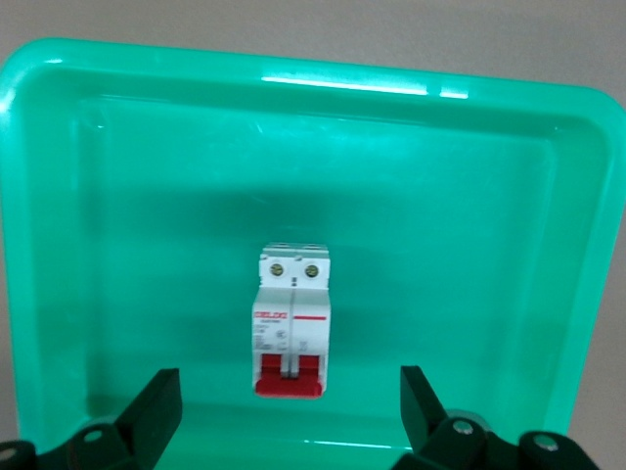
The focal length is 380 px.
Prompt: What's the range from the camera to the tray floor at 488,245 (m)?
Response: 0.232 m

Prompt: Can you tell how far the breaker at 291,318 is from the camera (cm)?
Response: 17.7 cm

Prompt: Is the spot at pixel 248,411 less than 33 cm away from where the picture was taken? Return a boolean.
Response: true

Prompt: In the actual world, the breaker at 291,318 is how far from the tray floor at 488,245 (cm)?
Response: 13.4 cm

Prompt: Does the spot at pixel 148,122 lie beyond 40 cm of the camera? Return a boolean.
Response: false

